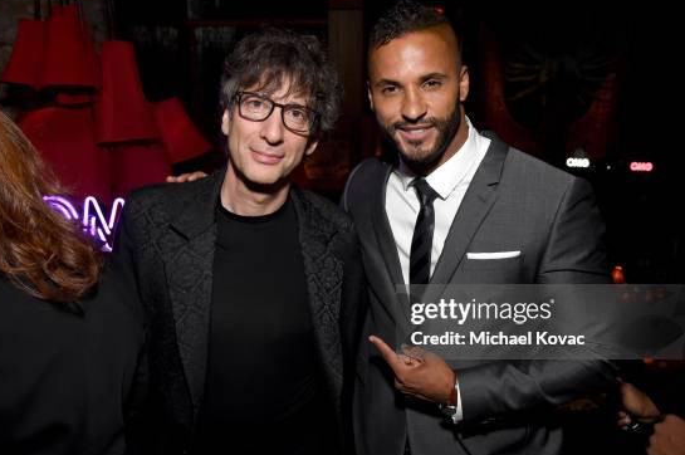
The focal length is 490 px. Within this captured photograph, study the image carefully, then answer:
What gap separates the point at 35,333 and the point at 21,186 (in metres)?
0.34

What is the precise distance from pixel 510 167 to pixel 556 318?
0.53 meters

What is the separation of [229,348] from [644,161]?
29.8 ft

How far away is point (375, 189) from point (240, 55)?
0.75 meters

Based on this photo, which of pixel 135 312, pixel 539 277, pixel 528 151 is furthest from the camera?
pixel 528 151

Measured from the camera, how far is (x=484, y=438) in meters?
1.70

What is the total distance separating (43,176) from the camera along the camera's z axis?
121 cm

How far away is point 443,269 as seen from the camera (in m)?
1.65

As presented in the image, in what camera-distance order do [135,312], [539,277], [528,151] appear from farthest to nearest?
[528,151]
[539,277]
[135,312]

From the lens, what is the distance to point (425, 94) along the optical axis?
1.81 m

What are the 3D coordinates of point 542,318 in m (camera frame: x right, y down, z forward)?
(0.66, 0.30, 1.66)

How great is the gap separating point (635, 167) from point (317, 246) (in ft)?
28.4

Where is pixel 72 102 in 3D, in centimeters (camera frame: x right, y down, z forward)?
(-172, -79, 311)

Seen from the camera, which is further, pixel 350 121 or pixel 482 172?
pixel 350 121

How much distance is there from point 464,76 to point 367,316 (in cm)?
104

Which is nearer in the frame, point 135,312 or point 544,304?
point 135,312

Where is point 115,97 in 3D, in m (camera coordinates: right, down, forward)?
(-1.40, -0.80, 3.01)

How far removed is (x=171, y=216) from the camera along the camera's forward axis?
6.01 feet

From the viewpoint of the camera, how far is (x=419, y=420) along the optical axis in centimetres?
174

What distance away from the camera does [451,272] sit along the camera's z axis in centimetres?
165

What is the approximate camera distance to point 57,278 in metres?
1.07

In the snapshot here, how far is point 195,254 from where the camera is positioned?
1751mm

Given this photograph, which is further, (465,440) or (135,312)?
(465,440)
